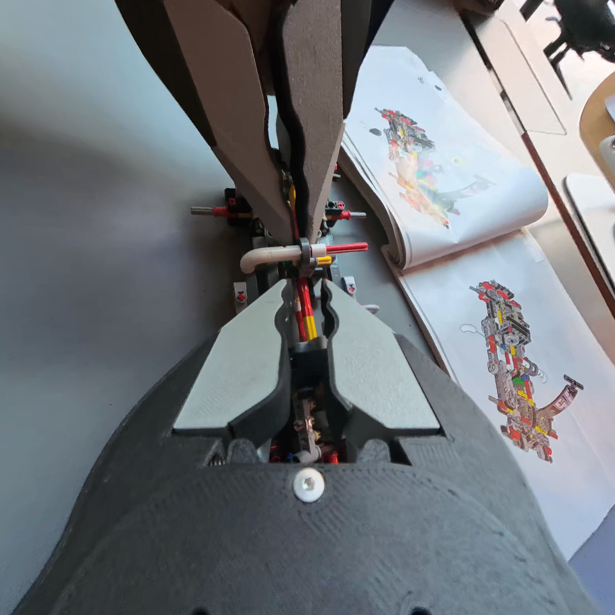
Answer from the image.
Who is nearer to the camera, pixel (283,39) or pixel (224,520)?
Pixel (224,520).
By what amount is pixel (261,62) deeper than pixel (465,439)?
57 mm.
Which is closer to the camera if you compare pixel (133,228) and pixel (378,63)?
Pixel (133,228).
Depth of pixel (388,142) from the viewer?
251 mm.
